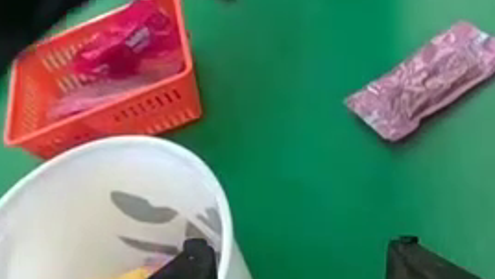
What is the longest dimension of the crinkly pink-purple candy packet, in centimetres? 11.0 cm
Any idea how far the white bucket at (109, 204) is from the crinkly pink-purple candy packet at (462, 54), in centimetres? 26.0 cm
